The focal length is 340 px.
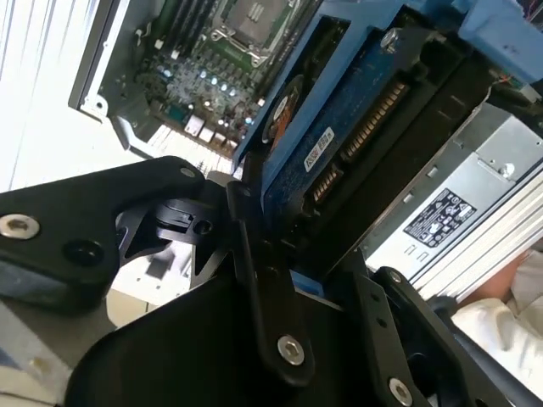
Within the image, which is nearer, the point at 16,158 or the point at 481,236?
the point at 16,158

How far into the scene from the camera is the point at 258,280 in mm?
80

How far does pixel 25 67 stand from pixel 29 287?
497mm

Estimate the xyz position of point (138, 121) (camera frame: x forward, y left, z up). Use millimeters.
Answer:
(346, 135, 83)

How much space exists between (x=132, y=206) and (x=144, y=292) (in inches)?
24.44

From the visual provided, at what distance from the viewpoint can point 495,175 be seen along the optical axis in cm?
33.6

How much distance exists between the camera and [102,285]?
0.065 m

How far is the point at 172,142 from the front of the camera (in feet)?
1.569

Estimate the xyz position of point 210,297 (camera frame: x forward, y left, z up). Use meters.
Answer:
(0.079, 0.014, -0.023)

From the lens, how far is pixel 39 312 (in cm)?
6.1

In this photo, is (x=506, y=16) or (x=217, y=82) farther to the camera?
(x=217, y=82)

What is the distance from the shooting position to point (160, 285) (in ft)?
2.080

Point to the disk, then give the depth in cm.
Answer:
(339,127), 10.4 cm

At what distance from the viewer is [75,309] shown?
0.064 meters

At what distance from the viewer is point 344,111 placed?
0.106 m

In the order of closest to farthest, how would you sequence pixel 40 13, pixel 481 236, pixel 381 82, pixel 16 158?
1. pixel 381 82
2. pixel 40 13
3. pixel 16 158
4. pixel 481 236

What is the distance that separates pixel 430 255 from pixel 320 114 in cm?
33.0

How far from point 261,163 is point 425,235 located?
0.287m
